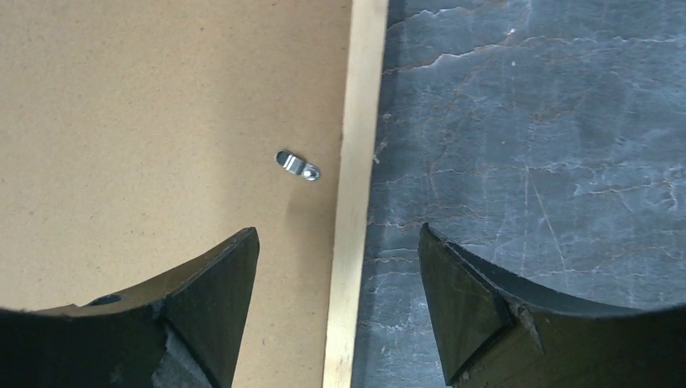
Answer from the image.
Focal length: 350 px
- the small metal clip near x=296, y=166 distance from lens: 18 cm
- the small metal clip near x=296, y=166 lateral displacement: Left by 2 cm
